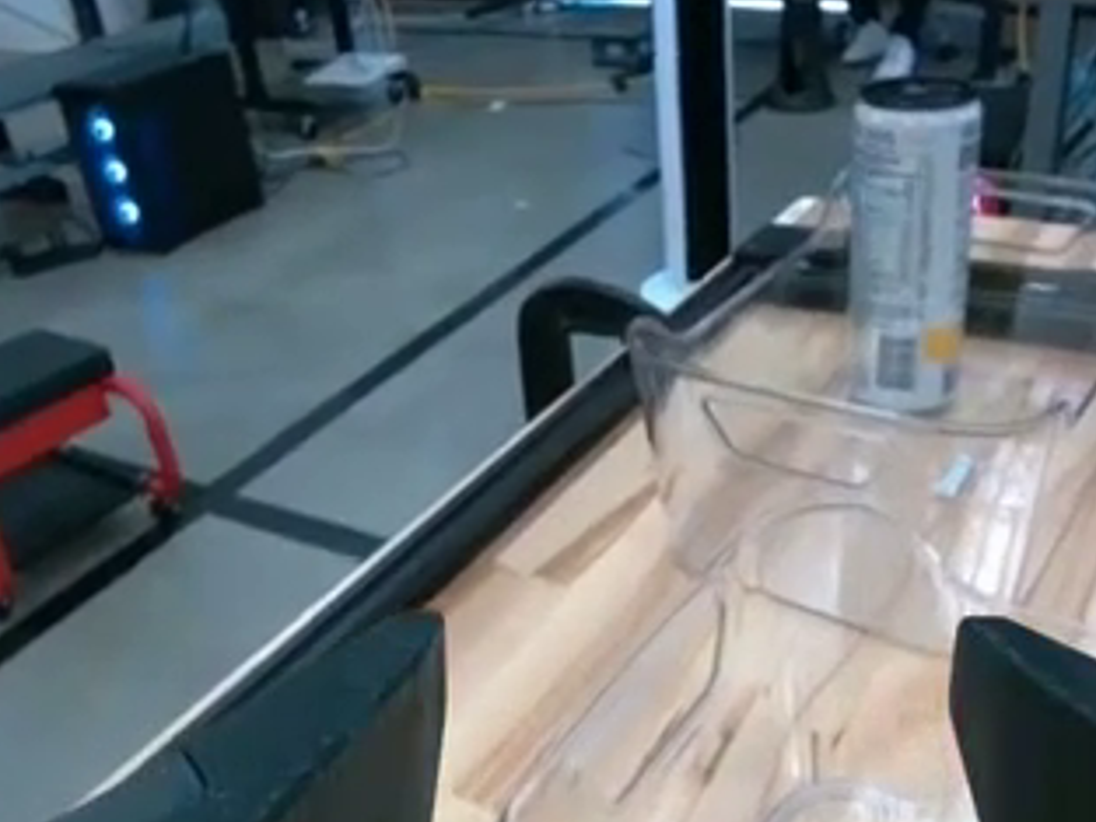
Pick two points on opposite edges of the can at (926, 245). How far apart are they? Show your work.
Actual size ≈ 5.7 cm
Edge pixels: (853, 240), (968, 249)
Apparent size = √((968 − 853)² + (249 − 240)²) = 115 px
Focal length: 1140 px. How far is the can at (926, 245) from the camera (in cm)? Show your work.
Depth = focal length × actual size / apparent size = 1140 × 5.7 / 115 = 56.5 cm
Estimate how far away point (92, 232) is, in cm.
356.2
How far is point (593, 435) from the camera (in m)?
0.60
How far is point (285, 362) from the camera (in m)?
2.72
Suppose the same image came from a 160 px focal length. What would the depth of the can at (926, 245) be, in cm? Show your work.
Depth = focal length × actual size / apparent size = 160 × 5.7 / 115 = 7.9 cm
